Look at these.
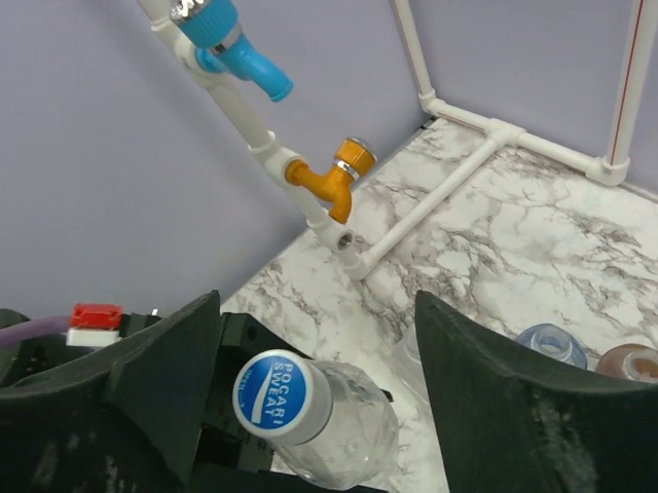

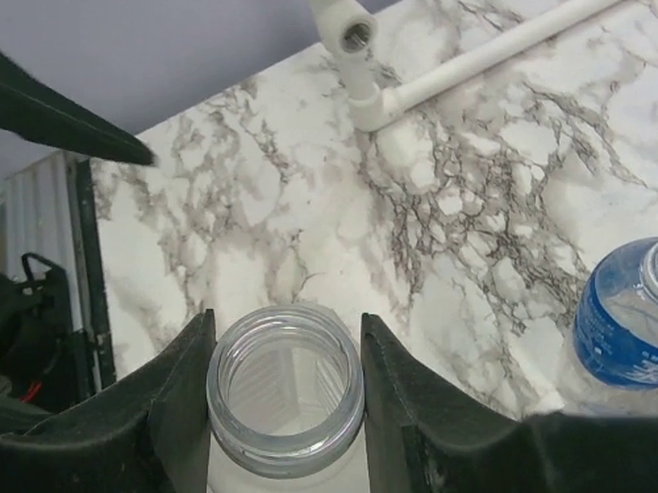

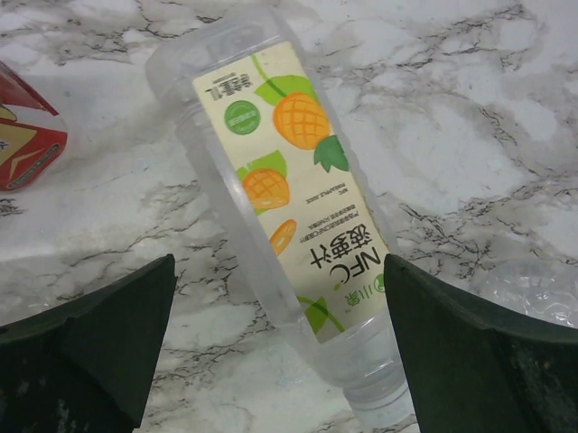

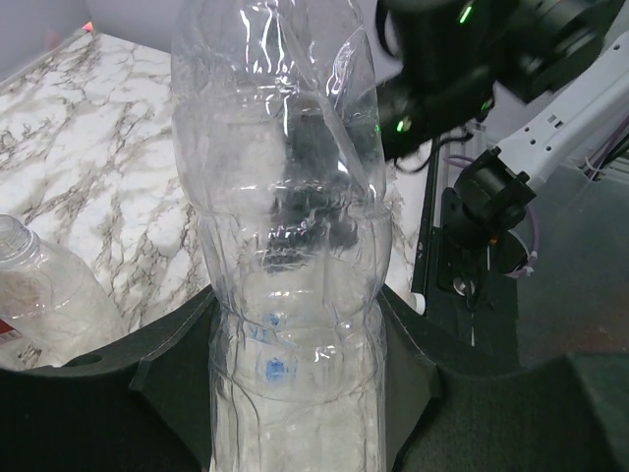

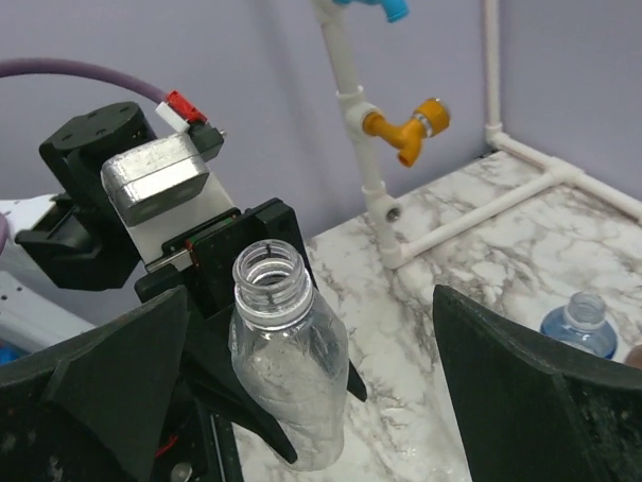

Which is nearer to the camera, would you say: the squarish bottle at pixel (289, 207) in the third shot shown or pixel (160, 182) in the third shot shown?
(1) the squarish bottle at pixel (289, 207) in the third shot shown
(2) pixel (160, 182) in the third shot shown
(1)
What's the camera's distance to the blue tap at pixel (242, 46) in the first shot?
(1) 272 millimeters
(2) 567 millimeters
(1)
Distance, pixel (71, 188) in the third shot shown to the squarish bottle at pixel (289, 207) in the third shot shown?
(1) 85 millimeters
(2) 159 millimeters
(2)
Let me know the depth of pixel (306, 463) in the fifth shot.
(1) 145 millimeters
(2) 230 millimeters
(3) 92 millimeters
(2)
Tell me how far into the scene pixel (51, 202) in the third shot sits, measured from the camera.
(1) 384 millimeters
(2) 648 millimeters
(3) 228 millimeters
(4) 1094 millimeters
(3)
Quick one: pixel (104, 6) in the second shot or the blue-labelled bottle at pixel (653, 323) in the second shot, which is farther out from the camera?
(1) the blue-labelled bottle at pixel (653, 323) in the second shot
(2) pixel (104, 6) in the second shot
(2)
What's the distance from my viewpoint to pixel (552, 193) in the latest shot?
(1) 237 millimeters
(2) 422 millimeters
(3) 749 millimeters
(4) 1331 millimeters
(3)
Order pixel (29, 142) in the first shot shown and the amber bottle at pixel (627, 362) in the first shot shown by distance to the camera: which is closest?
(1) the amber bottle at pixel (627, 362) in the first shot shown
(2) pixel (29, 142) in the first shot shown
(1)
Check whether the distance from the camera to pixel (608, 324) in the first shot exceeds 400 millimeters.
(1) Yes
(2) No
(1)
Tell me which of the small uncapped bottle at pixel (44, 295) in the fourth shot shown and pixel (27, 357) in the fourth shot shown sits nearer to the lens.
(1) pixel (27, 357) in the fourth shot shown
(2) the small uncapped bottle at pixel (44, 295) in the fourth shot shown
(2)
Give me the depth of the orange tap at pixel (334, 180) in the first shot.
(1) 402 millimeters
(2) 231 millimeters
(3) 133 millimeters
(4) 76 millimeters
(1)
